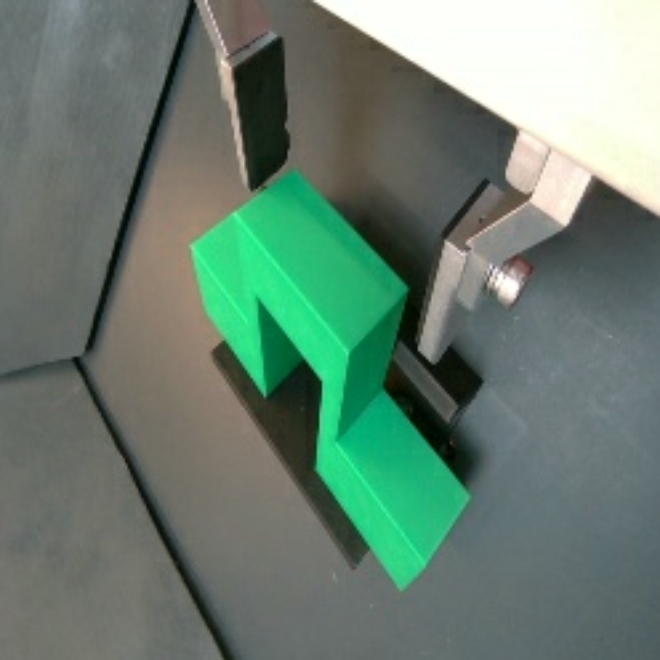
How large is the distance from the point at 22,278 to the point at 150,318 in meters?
0.116

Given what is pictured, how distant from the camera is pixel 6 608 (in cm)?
30.1

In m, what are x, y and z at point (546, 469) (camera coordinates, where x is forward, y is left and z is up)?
(0.189, -0.098, -0.047)

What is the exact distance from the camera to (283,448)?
220 mm

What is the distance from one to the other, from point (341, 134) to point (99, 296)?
0.853ft

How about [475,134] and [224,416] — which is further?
[224,416]

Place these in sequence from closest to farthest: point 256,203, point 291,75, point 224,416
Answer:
point 256,203, point 291,75, point 224,416

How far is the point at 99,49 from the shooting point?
284mm

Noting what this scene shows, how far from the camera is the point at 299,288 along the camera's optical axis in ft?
0.459

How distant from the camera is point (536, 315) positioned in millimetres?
188

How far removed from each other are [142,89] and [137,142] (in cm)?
2.9

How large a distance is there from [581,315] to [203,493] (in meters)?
0.257

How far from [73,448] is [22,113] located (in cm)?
20.3

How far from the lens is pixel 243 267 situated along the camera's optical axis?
16.9 centimetres

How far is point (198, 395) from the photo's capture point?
0.999 ft

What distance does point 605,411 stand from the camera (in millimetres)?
176

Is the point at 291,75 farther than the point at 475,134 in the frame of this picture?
Yes

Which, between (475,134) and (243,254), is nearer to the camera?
(243,254)

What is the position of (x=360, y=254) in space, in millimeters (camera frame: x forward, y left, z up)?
(149, -11, 20)

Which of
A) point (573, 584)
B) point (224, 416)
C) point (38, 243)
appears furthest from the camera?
point (38, 243)

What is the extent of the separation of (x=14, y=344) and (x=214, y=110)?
0.247 meters

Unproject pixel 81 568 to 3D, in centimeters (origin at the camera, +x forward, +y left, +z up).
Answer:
(31.2, 19.1, -13.7)

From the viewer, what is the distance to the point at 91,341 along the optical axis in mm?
375
